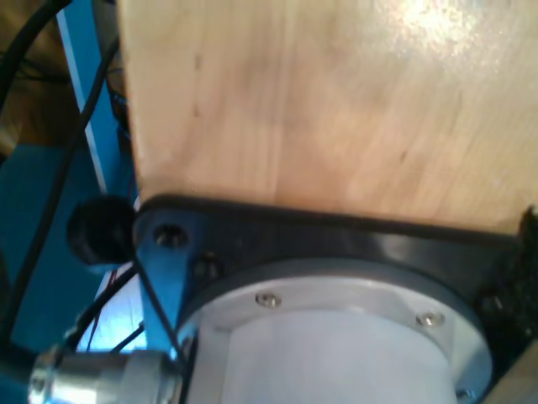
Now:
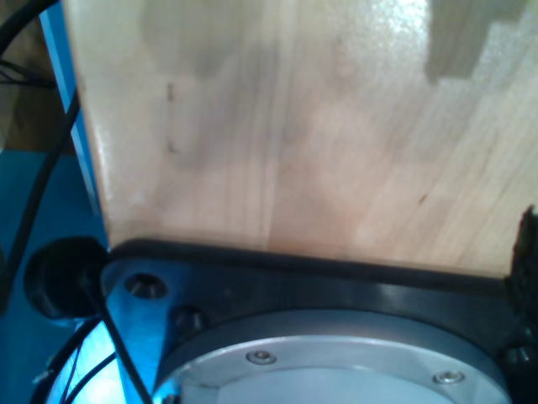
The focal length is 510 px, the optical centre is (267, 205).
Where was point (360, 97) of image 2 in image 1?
[349, 66]
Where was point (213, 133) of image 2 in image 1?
[230, 98]
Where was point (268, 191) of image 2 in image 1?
[275, 150]
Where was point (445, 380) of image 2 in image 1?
[427, 321]
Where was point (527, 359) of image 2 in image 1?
[501, 308]
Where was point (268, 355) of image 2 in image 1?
[274, 298]
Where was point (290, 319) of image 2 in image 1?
[293, 263]
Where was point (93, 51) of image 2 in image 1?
[137, 28]
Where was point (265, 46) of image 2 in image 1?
[273, 24]
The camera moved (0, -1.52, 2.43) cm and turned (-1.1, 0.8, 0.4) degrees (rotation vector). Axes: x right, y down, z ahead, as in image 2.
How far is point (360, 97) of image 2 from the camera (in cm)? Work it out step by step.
In image 1: (349, 66)
Lens distortion: small
Without the rotation = (349, 66) rotated by (1.1, -0.8, -0.4) degrees = (341, 55)
Parallax in y = 55 − 97 = -42 px
Pixels from centre = 55 − 205 = -150 px
Depth = (focal length × move down − pixels from centre × move ahead) / parallax = (510 × (-1.52) − (-150) × 2.43) / (-42) = (-775.2 − (-364.5)) / (-42) = -410.7 / (-42) = 9.8 cm
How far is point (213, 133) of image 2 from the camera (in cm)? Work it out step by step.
In image 1: (230, 98)
Lens distortion: small
Without the rotation = (230, 98) rotated by (1.1, -0.8, -0.4) degrees = (222, 88)
Parallax in y = 88 − 133 = -45 px
Pixels from centre = 88 − 205 = -117 px
Depth = (focal length × move down − pixels from centre × move ahead) / parallax = (510 × (-1.52) − (-117) × 2.43) / (-45) = (-775.2 − (-284.31)) / (-45) = -490.89 / (-45) = 10.9 cm
